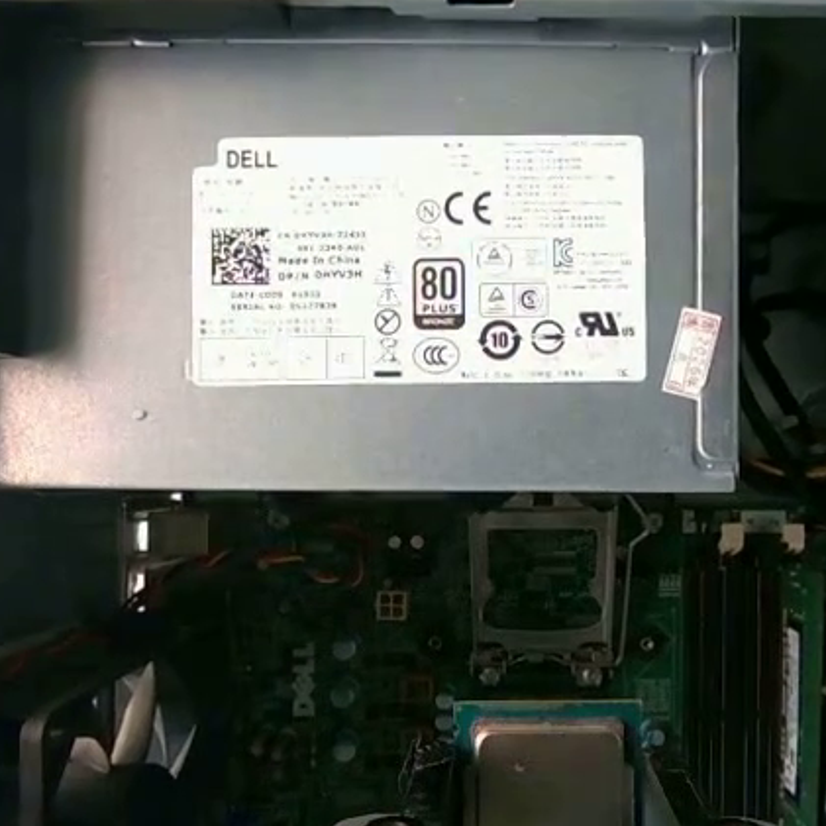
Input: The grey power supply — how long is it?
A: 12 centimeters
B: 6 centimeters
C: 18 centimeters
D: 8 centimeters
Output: A
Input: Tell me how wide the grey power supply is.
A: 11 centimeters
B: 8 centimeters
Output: B
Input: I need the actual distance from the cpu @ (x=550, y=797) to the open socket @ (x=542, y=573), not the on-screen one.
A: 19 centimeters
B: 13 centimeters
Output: B
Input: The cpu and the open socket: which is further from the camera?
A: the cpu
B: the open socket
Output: B
